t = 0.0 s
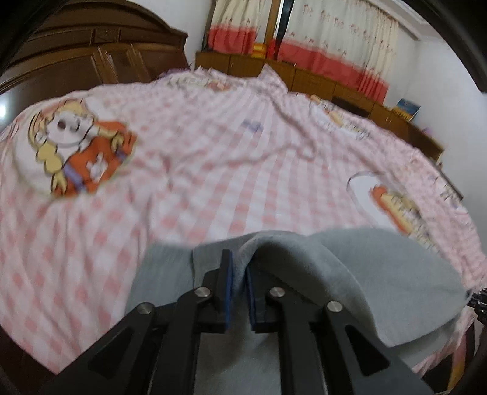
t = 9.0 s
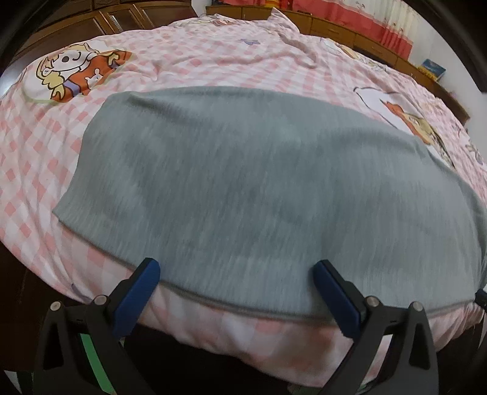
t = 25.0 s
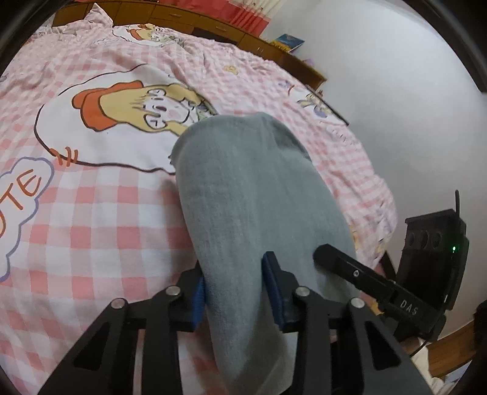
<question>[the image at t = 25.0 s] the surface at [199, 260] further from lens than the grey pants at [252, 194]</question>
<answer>no</answer>
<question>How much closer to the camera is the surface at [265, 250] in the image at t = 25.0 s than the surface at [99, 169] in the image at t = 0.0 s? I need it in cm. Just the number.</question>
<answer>10.1</answer>
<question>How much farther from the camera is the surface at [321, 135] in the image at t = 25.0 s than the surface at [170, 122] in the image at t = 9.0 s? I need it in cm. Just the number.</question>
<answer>36.5</answer>
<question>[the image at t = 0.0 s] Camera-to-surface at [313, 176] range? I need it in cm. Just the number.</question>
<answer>35.8</answer>
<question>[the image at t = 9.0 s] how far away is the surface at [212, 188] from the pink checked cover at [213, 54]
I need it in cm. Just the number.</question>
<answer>31.8</answer>
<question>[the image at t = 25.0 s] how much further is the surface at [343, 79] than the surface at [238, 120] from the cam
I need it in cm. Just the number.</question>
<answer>134.2</answer>
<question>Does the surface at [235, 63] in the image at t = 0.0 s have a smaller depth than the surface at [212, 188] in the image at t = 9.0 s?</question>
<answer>no</answer>
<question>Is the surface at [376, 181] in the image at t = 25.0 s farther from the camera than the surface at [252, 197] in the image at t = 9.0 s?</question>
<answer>yes</answer>
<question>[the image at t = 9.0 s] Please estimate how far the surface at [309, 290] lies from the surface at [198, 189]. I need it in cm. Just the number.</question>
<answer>9.2</answer>
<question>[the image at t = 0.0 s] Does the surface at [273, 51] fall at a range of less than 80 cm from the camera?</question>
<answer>no</answer>
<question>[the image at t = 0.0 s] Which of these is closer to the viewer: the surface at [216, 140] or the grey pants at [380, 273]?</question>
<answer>grey pants at [380, 273]</answer>
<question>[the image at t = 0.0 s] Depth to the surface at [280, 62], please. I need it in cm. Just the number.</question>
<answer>161.1</answer>
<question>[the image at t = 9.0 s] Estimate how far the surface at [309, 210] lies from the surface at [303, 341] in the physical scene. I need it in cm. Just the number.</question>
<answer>8.7</answer>
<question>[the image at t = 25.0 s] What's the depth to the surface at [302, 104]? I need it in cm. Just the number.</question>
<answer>58.1</answer>
